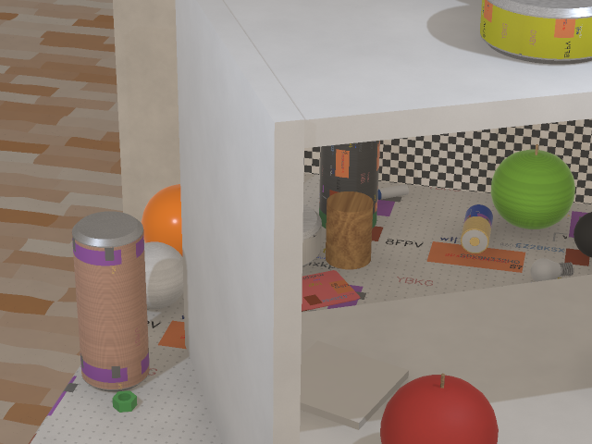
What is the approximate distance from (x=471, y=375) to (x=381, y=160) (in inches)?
24.93

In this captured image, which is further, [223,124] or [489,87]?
[223,124]

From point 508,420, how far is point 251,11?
35.7 cm

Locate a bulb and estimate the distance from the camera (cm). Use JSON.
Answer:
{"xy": [549, 269], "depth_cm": 125.4}

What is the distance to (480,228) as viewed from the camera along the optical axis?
1.30m

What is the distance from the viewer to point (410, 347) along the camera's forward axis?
1143 millimetres

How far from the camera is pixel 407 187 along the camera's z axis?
4.646ft

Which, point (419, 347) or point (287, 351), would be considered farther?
point (419, 347)

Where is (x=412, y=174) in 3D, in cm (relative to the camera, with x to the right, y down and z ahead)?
(13.8, -5.7, 171.0)

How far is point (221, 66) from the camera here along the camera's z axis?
0.90m

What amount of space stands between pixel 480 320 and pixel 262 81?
0.42m

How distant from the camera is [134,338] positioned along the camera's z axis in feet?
3.59

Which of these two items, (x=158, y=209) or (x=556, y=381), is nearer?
(x=556, y=381)

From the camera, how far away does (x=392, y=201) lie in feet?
4.62

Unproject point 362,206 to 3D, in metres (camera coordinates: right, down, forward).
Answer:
(0.058, -0.013, 1.270)

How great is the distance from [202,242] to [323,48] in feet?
0.71

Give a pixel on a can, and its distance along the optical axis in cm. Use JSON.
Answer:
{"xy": [111, 300], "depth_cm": 107.0}

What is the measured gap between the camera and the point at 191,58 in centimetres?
99.9

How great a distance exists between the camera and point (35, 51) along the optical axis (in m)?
4.11
